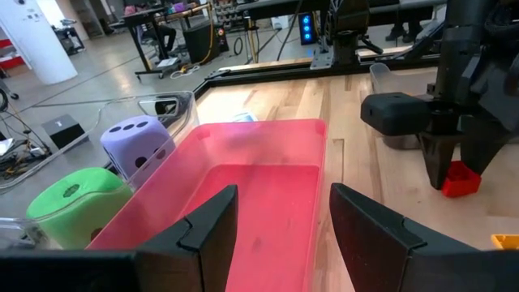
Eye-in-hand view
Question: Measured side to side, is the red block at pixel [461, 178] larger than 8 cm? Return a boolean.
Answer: false

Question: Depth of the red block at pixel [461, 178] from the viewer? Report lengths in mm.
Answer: Approximately 262 mm.

